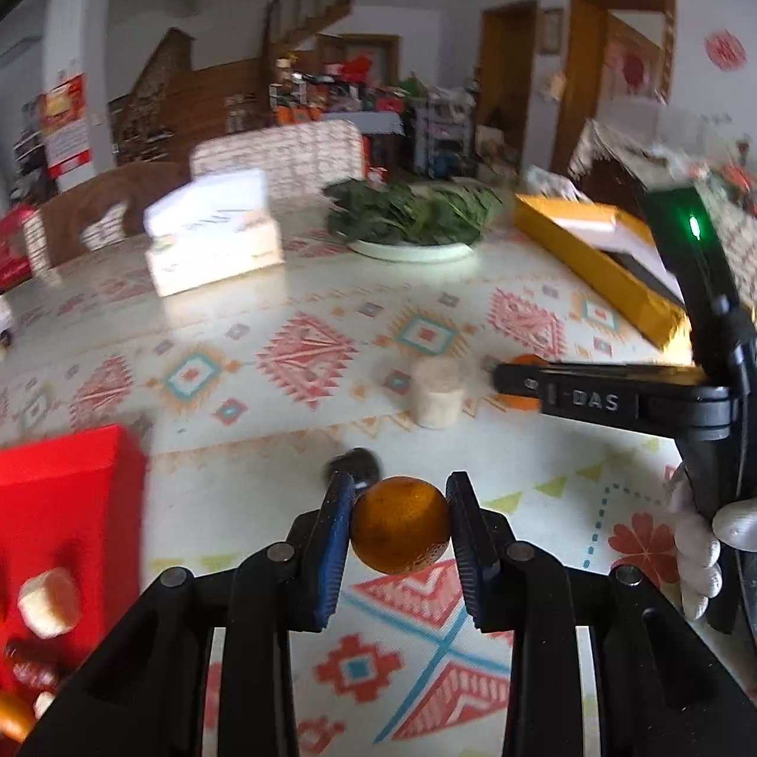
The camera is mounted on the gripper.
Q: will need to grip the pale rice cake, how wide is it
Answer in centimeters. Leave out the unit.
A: 3.2
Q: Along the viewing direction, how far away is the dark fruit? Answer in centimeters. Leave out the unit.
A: 17.7
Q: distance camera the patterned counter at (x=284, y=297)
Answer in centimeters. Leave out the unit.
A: 31.9
